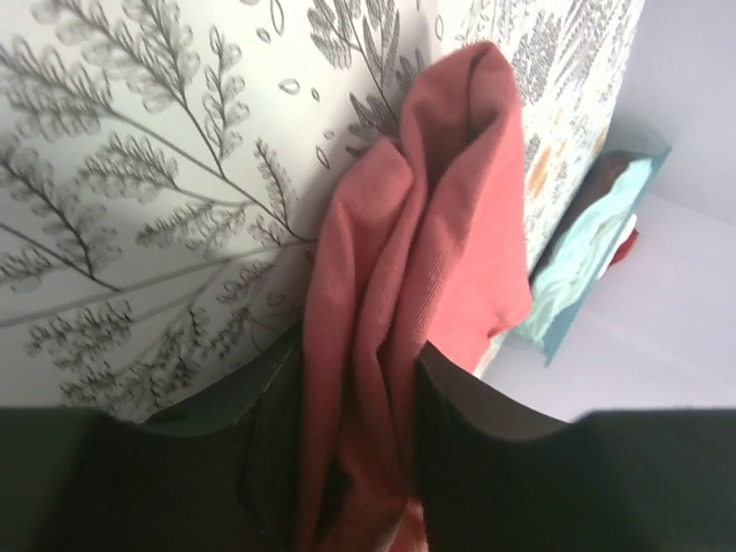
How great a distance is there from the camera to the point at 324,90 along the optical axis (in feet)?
0.342

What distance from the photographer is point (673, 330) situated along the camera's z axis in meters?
0.749

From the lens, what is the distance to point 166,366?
0.104 m

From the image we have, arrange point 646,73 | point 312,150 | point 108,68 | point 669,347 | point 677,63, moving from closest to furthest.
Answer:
point 108,68 → point 312,150 → point 677,63 → point 646,73 → point 669,347

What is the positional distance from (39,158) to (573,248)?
0.668 m

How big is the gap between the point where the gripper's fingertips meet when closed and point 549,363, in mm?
738

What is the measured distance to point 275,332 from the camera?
0.138m

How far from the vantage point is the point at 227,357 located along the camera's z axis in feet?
0.405

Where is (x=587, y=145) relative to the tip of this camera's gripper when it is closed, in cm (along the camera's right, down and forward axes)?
(25.7, -16.9, 35.1)

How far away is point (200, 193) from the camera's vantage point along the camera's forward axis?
8.9cm

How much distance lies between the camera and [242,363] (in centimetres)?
13.1

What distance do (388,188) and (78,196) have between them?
6.8 centimetres

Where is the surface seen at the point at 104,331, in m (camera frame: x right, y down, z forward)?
(-0.049, 0.010, 0.086)

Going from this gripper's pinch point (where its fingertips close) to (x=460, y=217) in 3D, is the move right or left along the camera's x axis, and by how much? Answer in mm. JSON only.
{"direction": "right", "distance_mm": 27}

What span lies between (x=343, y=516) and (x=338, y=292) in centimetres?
6.2

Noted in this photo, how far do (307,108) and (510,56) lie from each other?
126 mm

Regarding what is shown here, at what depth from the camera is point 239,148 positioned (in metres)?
0.092

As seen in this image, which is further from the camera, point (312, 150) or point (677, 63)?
point (677, 63)

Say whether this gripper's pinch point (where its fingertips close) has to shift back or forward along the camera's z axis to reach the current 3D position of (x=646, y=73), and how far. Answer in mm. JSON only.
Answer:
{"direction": "forward", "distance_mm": 354}

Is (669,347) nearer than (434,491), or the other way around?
(434,491)

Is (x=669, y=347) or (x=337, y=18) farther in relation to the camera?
(x=669, y=347)

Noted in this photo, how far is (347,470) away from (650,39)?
0.539m

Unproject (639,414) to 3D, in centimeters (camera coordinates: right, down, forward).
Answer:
(2.1, 1.0, 3.4)

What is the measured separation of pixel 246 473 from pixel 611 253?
2.254 ft

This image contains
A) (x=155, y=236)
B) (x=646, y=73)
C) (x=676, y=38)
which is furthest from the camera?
(x=646, y=73)

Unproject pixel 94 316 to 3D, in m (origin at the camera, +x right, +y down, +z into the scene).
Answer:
(-0.049, 0.007, 0.082)

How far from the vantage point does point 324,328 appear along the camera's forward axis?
0.114m
